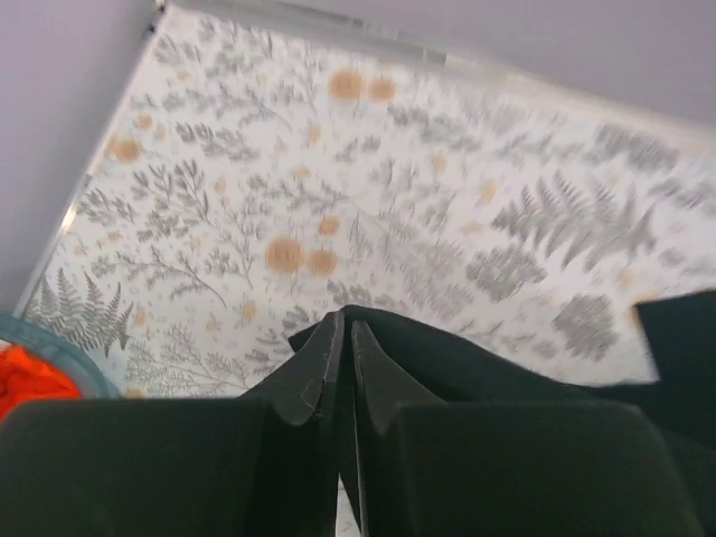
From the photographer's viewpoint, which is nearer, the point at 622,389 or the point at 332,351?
the point at 332,351

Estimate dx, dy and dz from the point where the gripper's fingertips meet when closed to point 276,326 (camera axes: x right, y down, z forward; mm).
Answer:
(-71, 35, 290)

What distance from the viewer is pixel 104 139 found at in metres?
0.501

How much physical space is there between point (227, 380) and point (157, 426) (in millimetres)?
425

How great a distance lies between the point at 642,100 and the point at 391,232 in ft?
0.958

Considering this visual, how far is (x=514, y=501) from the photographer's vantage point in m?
0.029

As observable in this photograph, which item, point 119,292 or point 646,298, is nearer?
point 646,298

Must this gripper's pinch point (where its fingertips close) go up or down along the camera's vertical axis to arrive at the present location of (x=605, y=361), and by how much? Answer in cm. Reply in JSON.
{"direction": "down", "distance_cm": 6.5}

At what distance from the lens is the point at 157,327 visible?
17.74 inches

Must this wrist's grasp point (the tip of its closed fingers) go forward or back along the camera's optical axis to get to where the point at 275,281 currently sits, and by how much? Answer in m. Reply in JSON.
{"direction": "forward", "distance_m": 0.299}

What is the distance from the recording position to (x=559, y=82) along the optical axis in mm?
464

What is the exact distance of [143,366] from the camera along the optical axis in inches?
17.48

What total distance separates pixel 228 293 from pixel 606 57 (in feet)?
1.431

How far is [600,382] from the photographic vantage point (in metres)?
0.401

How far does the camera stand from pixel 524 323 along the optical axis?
16.43 inches

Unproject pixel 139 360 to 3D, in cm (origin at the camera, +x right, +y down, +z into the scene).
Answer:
(-21.5, 9.0, 44.6)

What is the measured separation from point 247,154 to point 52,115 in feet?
0.721

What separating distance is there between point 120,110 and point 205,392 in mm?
339

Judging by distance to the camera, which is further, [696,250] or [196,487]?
[696,250]

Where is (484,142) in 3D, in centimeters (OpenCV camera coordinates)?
(14.2, -13.5, 45.6)

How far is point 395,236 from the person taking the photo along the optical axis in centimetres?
44.6

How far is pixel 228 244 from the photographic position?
1.511 feet

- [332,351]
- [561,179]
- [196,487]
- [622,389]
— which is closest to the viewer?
[196,487]

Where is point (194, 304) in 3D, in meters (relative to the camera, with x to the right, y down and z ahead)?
(-0.160, 0.033, 0.451)

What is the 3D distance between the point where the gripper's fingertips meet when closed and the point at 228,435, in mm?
112

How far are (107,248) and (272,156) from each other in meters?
0.205

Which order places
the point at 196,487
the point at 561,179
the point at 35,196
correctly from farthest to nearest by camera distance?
the point at 35,196, the point at 561,179, the point at 196,487
